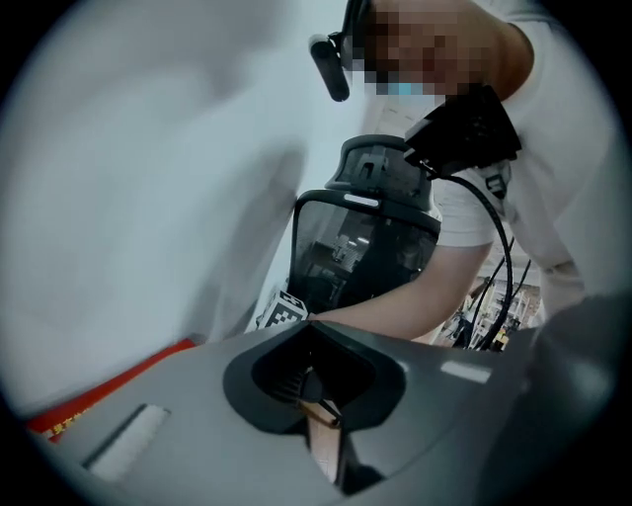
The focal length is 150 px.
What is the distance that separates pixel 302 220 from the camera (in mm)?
440

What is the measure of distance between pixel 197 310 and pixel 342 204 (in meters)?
0.375

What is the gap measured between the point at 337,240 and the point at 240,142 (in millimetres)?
297

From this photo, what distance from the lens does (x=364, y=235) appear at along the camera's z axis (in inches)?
13.33

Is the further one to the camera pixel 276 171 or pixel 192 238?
pixel 276 171

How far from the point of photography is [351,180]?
1.080 feet

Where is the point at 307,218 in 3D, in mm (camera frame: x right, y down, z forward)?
(-24, -98, 429)

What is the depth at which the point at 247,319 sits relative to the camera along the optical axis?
0.478 m

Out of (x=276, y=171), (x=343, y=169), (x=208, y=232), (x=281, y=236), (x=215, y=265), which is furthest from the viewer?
(x=281, y=236)

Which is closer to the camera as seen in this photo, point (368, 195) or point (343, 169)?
point (368, 195)

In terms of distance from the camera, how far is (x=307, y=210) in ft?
1.388

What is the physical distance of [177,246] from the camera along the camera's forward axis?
0.477 feet

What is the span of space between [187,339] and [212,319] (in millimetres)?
79

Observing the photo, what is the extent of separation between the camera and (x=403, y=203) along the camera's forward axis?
0.933 feet

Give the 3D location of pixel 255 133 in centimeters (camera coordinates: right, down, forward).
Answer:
(-9.2, -18.0, 18.2)

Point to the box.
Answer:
(110, 388)

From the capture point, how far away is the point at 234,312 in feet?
1.196

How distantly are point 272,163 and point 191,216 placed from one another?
0.181 m
